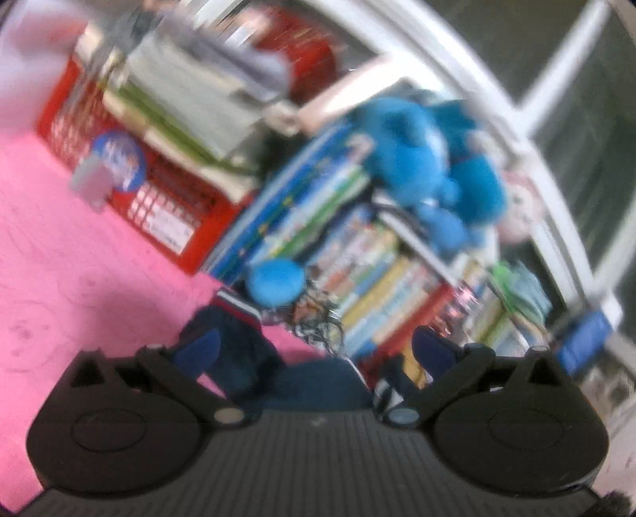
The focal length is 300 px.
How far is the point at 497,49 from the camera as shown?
555mm

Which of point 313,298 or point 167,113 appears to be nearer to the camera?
point 167,113

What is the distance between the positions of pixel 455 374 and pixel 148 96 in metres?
0.36

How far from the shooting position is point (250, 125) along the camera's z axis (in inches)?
11.10

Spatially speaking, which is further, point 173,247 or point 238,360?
point 173,247

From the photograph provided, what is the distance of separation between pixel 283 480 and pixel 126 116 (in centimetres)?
33.2

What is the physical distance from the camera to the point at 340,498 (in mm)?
37

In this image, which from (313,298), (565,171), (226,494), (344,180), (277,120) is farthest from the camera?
(565,171)

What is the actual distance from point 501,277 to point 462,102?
416 mm

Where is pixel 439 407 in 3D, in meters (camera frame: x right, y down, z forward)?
(0.030, 0.037, 0.062)

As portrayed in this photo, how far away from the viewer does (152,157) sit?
0.32m

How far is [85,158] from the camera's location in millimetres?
293

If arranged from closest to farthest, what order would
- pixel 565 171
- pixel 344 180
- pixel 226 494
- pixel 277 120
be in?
pixel 226 494 < pixel 277 120 < pixel 344 180 < pixel 565 171

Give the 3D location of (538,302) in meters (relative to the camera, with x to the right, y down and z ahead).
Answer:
(0.568, 0.118, 0.598)

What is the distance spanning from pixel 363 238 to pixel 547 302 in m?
0.61

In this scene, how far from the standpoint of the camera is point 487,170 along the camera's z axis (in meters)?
0.41

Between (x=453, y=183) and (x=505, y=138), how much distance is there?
0.878 feet

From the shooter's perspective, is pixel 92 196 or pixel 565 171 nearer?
pixel 92 196

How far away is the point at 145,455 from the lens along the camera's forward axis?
0.04m

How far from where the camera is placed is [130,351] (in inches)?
8.36

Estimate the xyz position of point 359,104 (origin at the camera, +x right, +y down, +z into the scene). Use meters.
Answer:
(0.055, -0.192, 0.338)

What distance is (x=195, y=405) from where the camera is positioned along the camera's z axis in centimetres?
6.2

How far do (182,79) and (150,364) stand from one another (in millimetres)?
313
